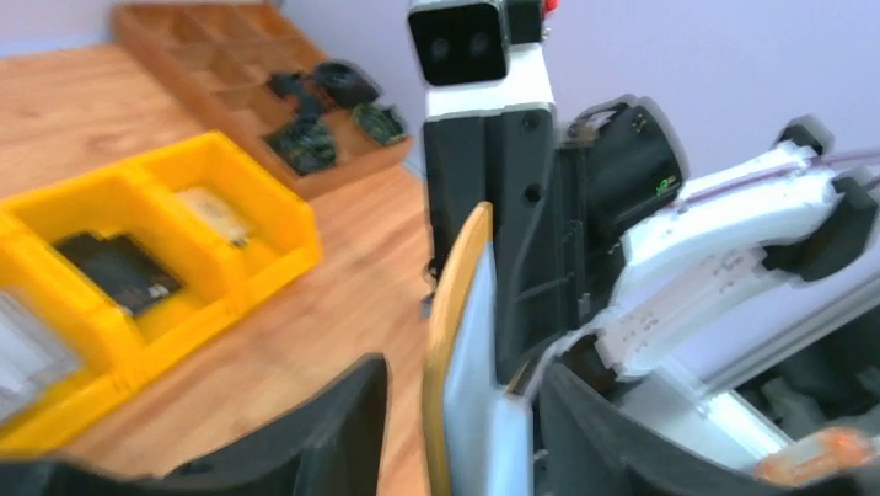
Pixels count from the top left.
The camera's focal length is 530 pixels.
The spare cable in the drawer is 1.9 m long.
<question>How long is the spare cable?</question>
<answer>The spare cable is 1.9 m long.</answer>
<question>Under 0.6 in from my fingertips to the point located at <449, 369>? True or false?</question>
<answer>False</answer>
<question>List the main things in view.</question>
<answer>Yellow bin, wooden tray, robot arm, gripper fingers, table</answer>
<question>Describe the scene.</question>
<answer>A black and white robot arm stands over a wood-look table, with dark gripper fingers in the foreground around a thin tan and pale blue object. On the left are a yellow compartment bin with items inside and a brown divided tray holding dark objects.</answer>
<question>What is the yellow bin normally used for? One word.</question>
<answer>Storage</answer>
